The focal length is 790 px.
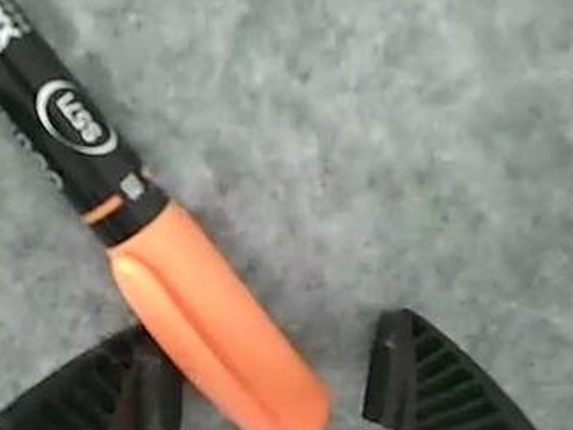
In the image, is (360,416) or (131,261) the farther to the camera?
(360,416)

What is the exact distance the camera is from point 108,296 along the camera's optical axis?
0.115 meters

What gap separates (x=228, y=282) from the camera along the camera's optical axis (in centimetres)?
11.0

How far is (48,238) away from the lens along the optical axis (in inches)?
4.38

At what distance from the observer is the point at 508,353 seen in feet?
0.419

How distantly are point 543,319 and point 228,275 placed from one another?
52 millimetres

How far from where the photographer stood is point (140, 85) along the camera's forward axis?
0.356 ft

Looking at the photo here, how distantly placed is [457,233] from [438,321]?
0.014 m

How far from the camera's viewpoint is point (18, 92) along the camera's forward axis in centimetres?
9.7

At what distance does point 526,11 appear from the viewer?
115 millimetres

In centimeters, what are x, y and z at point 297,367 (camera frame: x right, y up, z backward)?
(0.2, -2.2, -11.6)

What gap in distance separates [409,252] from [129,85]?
0.048 m

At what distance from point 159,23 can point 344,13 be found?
0.026 metres

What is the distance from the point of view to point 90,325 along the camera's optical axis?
11.5 centimetres

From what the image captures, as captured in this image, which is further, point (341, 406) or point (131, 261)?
point (341, 406)

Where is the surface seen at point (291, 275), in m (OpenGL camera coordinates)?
(0.001, -0.009, -0.119)

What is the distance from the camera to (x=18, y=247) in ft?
0.363

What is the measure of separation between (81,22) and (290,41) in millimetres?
28

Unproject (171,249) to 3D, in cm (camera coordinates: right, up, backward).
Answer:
(-1.5, -0.5, -10.6)

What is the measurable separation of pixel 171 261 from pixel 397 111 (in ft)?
0.128
